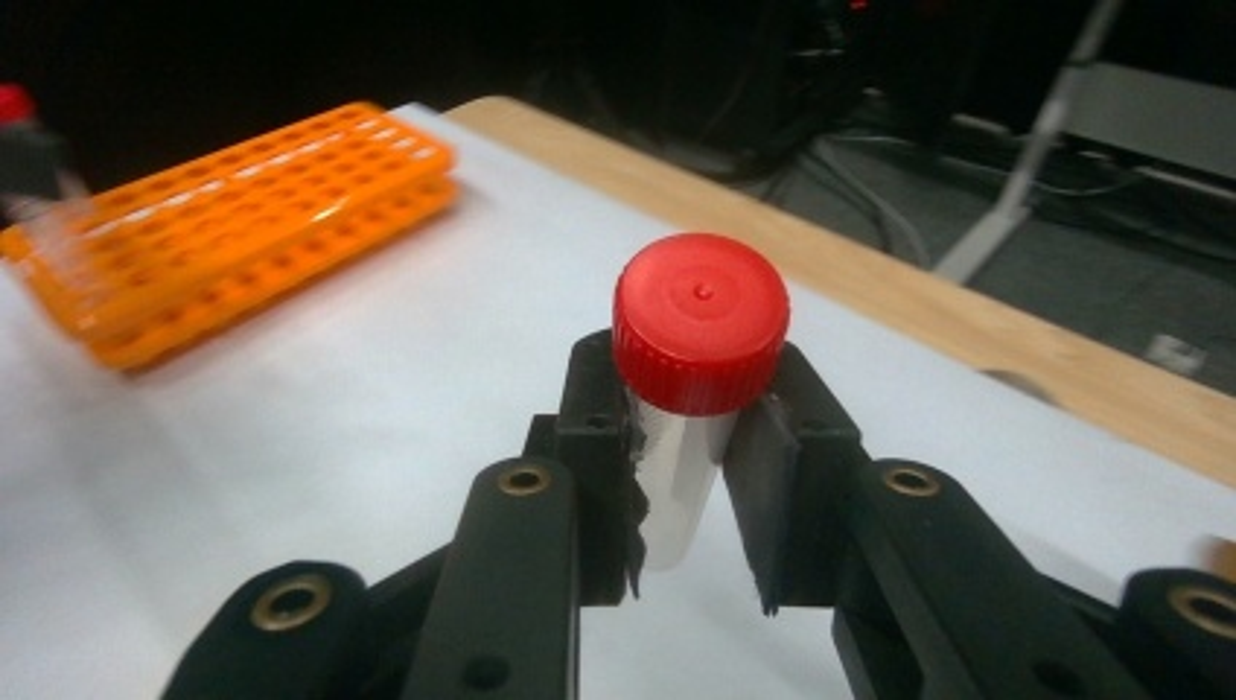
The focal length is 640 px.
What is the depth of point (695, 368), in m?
0.075
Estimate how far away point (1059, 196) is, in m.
1.631
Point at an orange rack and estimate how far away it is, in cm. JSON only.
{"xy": [208, 237], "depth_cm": 35.9}
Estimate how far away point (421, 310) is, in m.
0.385
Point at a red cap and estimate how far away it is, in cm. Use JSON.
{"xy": [701, 298], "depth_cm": 7.9}
